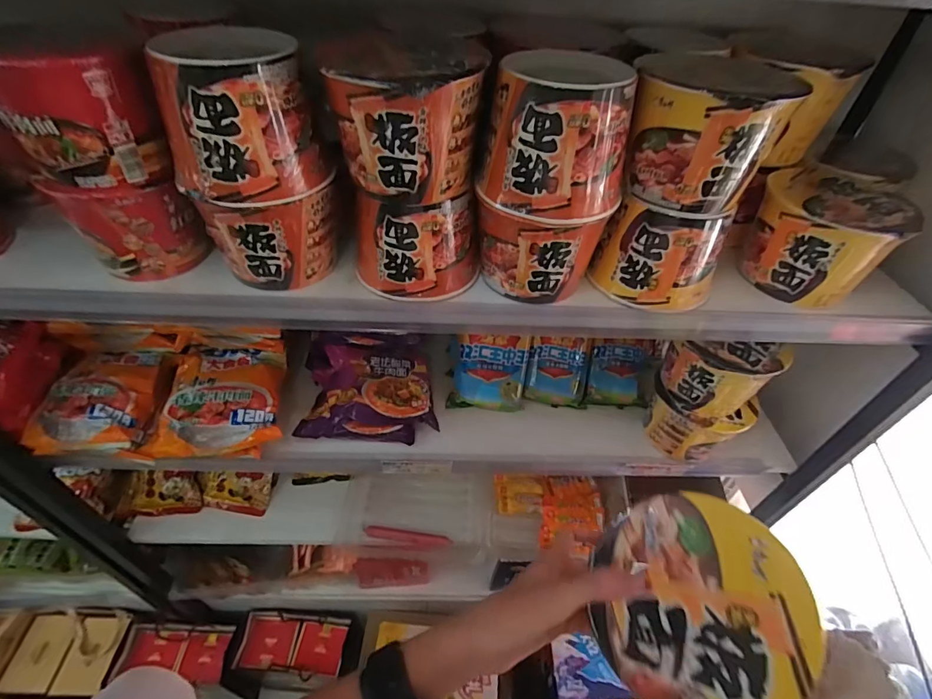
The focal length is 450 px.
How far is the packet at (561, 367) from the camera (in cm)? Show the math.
Endpoints: (557, 336), (557, 406)
Actual size ≈ 12.0 cm
Apparent size = 406 - 336 = 70 px
Distance = focal length · actual size / apparent size = 450 · 12.0 / 70 = 77.1 cm
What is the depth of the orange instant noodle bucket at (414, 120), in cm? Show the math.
Endpoints: (317, 60), (490, 60)
Actual size ≈ 15.8 cm
Apparent size = 490 - 317 = 173 px
Distance = focal length · actual size / apparent size = 450 · 15.8 / 173 = 41.1 cm
